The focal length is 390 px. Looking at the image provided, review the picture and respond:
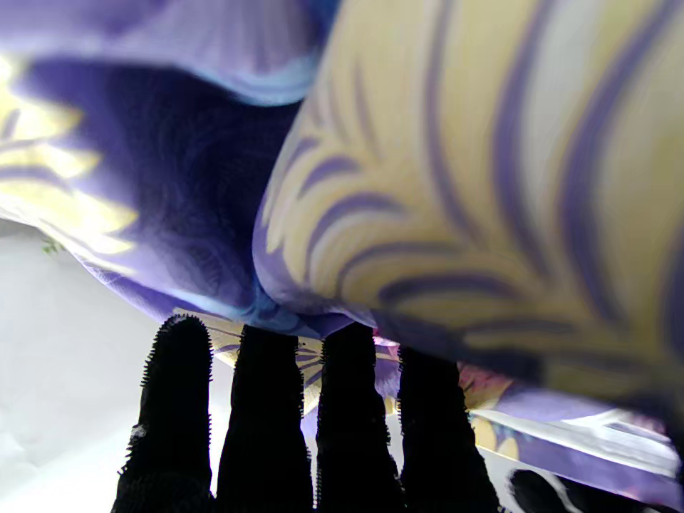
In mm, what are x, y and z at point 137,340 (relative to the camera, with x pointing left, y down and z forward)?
(319, 131, 607)

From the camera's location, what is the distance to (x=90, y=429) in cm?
55.6

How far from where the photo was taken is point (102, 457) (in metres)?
0.56

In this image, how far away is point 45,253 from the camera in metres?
0.61

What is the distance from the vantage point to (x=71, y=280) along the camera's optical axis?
0.61 meters

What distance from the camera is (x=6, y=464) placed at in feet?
1.70

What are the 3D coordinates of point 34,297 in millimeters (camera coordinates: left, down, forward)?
(463, 62, 586)

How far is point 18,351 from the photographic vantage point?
560mm

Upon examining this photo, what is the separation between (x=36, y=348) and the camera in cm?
56.7

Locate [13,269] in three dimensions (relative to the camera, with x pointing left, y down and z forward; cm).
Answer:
(49.8, 2.0, 58.9)

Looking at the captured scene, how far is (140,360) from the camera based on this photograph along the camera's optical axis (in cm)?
59.9

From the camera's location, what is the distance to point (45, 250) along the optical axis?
23.92 inches
